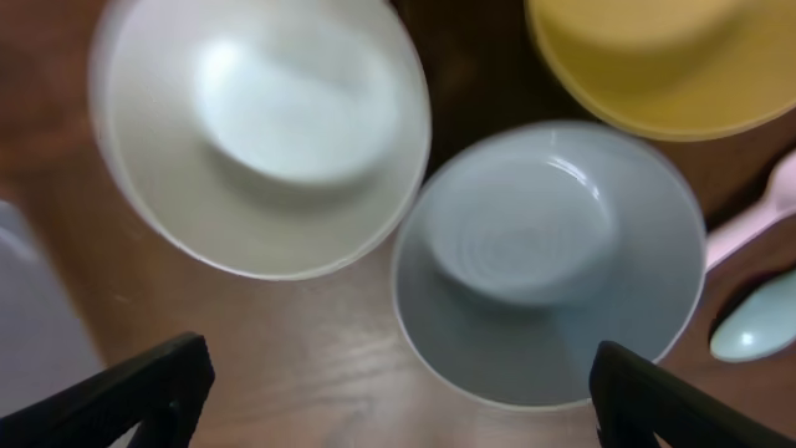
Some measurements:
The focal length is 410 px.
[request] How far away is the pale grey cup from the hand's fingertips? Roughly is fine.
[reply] about 134 millimeters
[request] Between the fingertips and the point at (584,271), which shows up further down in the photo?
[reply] the fingertips
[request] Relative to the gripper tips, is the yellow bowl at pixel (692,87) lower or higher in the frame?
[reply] higher
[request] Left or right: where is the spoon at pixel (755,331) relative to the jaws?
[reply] right
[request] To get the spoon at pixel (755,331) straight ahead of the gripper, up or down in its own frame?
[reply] down
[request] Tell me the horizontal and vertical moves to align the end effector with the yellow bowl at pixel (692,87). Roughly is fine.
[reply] right: 124 millimeters, up: 53 millimeters
